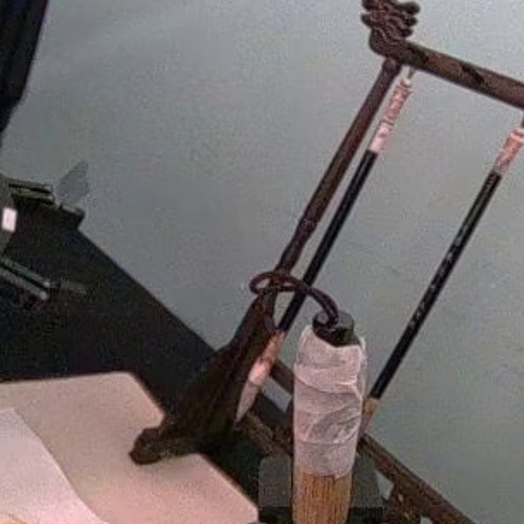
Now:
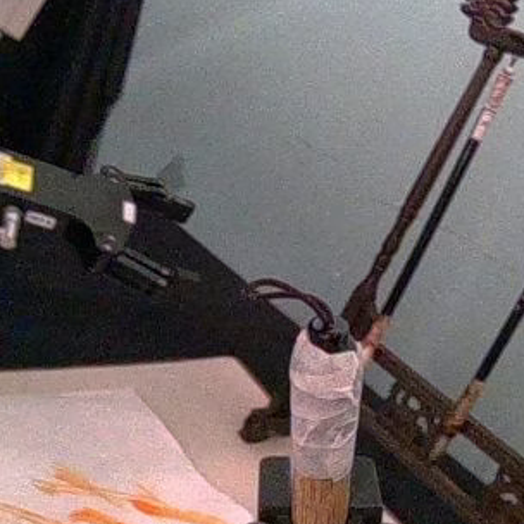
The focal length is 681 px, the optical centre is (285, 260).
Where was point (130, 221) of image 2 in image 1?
[9, 229]
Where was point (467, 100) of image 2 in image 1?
[366, 112]
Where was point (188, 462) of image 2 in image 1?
[70, 488]
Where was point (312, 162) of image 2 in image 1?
[217, 172]
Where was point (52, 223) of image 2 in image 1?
out of view
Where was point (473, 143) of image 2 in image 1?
[371, 156]
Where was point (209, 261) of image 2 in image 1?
[109, 271]
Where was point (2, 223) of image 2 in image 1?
out of view
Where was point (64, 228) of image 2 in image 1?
out of view
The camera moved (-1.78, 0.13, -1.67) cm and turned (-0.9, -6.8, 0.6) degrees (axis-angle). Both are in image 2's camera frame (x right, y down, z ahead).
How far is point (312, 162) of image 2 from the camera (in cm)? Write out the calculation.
Same point in image 1: (217, 172)
Lens distortion: small
With the camera's turn undone = (217, 172) rotated by (0.9, 6.8, -0.6) degrees = (297, 162)
Parallax in x = 297 - 312 = -15 px
Pixels from centre = 297 - 285 = 12 px
Depth = (focal length * move right - pixels from centre * move ahead) / parallax = (681 * (-1.78) - 12 * (-1.67)) / (-15) = (-1212.18 - (-20.04)) / (-15) = -1192.14 / (-15) = 79.5 cm
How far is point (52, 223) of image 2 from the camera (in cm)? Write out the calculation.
Same point in image 1: out of view, so can't triangulate
Depth by eye ~ 44.4 cm
